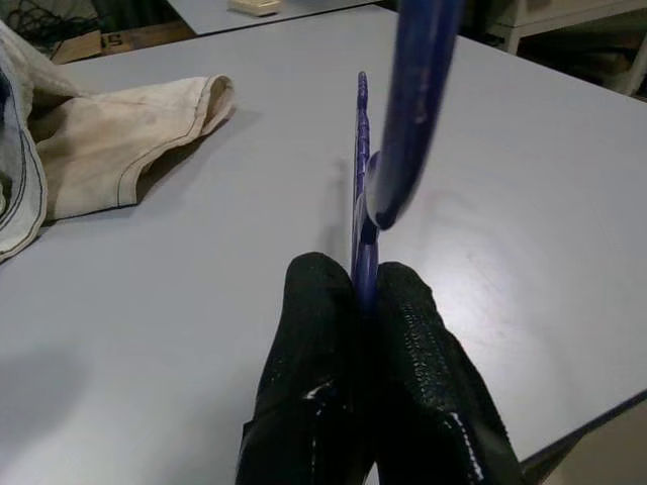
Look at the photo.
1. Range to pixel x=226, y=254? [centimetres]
25.8
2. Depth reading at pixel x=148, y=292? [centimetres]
23.7
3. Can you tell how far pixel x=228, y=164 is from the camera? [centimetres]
34.3
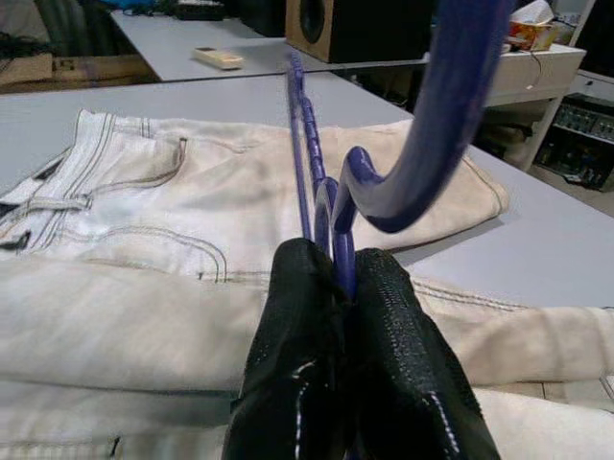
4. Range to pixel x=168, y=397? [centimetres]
19.3
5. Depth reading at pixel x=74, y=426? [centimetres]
18.5
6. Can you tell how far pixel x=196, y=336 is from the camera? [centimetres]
18.2
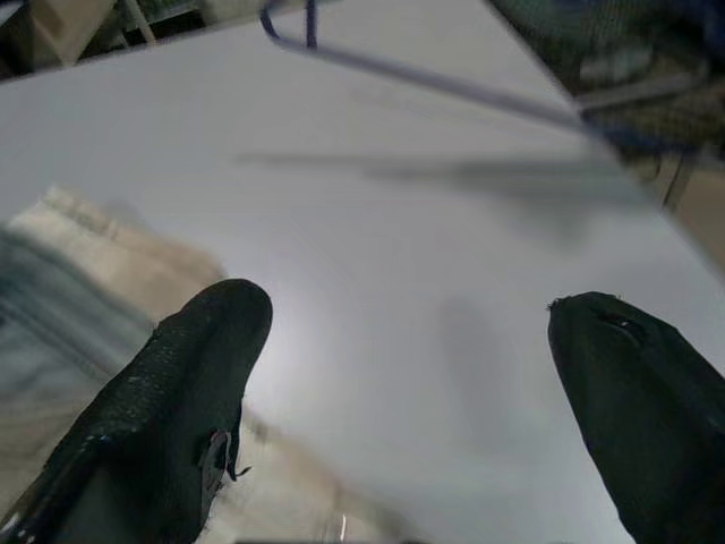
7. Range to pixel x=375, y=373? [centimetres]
21.8
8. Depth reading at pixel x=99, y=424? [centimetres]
5.8
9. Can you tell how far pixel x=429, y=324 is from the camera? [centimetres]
22.9
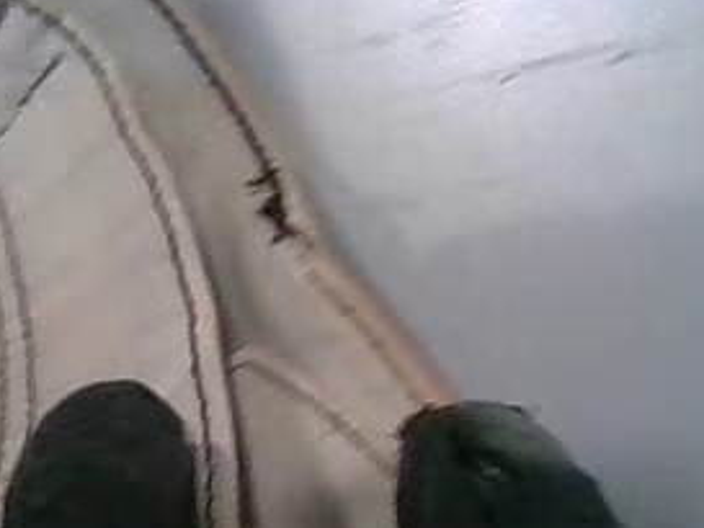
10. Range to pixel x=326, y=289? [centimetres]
11.7
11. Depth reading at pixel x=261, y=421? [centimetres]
10.7
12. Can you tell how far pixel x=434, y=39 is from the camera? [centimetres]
12.4
